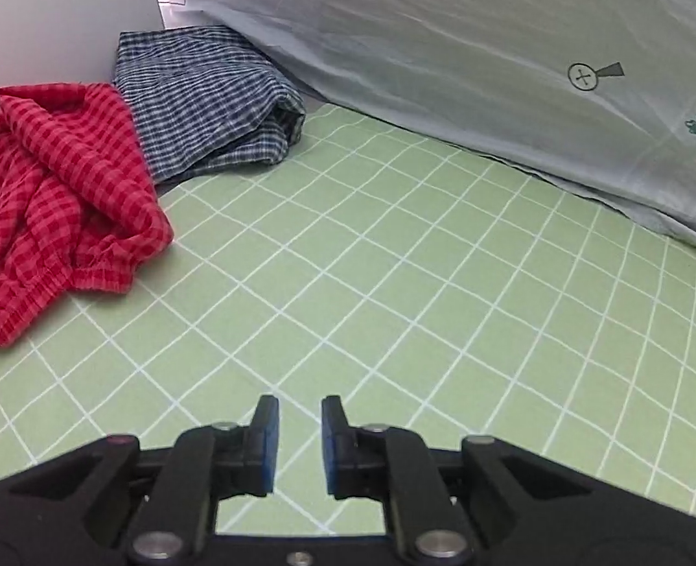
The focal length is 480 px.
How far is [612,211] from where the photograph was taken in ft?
1.369

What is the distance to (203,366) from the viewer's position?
0.305 m

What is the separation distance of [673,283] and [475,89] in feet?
0.852

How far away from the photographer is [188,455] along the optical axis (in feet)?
0.256

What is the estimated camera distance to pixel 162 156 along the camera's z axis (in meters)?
0.429

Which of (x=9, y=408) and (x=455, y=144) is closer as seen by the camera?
(x=9, y=408)

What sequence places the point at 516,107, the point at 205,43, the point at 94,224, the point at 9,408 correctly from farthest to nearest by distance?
the point at 205,43 → the point at 516,107 → the point at 94,224 → the point at 9,408

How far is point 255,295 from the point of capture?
34.6 cm

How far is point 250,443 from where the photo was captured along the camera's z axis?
0.314 feet

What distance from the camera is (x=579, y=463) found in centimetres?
25.7

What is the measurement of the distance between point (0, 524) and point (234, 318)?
286 millimetres

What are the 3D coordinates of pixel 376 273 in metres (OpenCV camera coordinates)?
(0.022, -0.007, 0.361)

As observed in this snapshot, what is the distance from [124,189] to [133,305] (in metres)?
0.088

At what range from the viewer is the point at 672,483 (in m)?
0.240

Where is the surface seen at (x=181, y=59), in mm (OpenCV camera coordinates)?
(-195, -270, 515)

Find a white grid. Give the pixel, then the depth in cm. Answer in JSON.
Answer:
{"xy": [423, 290], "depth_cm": 34.9}

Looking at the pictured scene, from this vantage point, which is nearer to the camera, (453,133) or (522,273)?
(522,273)

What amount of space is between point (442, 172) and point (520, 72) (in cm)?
12.4
